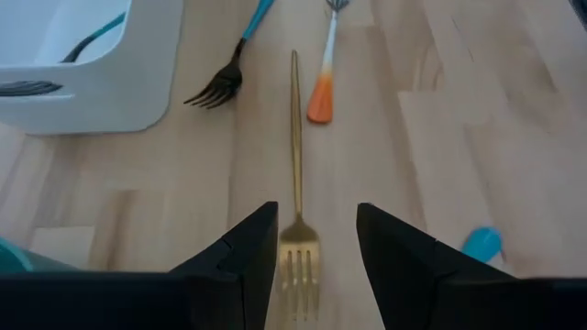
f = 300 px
[request] If you slide a sheet of paper up over the printed photo from its bottom edge, which of the gold fork at (298, 238) or the blue-handled fork at (221, 90) gets hidden first?
[reply] the gold fork
[request] A scan reads the image's pixels row by row starting from the top. Which does it reach first, the gold fork at (298, 238) or the blue-handled fork at (221, 90)?
[reply] the blue-handled fork
